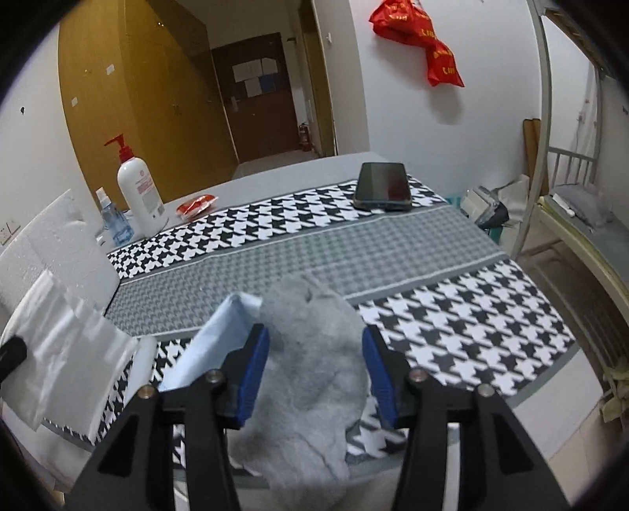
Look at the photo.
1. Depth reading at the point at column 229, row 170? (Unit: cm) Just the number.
294.6
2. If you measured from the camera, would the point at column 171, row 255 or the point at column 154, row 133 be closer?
point at column 171, row 255
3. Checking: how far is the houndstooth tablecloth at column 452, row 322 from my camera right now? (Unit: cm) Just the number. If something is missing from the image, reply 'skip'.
16.0
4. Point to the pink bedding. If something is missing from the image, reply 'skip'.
skip
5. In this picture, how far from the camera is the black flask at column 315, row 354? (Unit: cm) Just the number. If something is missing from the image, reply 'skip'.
skip
